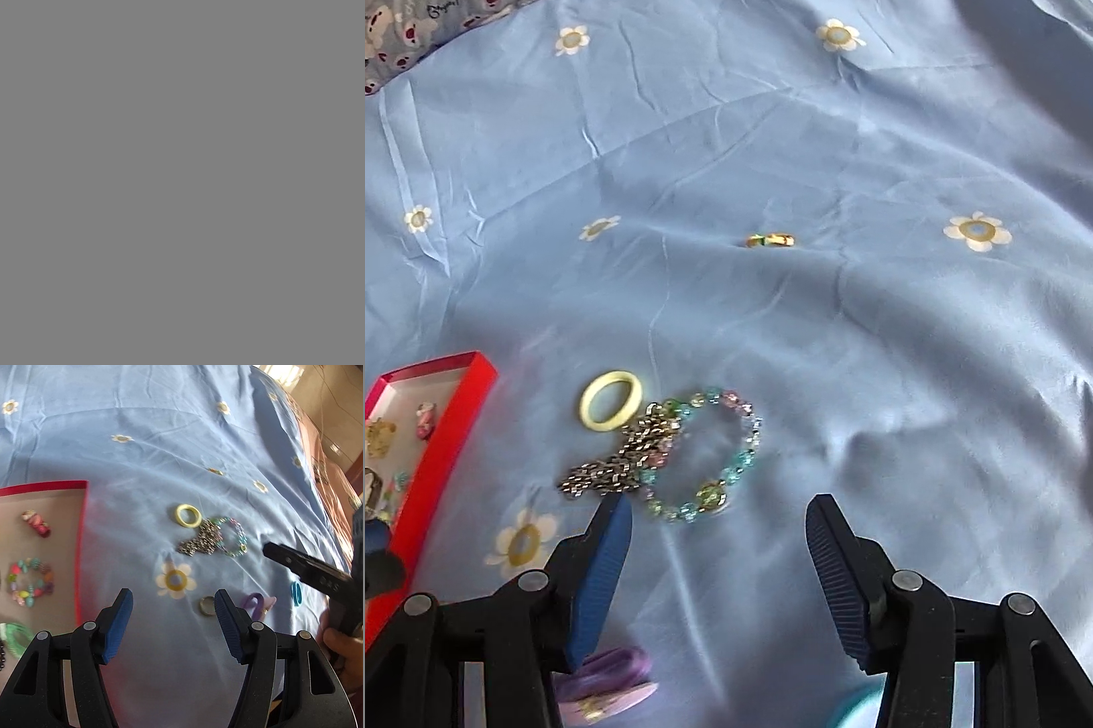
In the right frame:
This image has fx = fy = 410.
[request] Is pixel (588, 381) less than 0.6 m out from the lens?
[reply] Yes.
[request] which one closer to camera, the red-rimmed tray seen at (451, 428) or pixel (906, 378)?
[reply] Pixel (906, 378).
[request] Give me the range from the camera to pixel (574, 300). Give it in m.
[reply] Roughly 0.300 m.
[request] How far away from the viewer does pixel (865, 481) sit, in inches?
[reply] Roughly 6.0 in.
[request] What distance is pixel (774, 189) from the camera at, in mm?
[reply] Roughly 326 mm.
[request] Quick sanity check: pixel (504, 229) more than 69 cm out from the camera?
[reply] No.
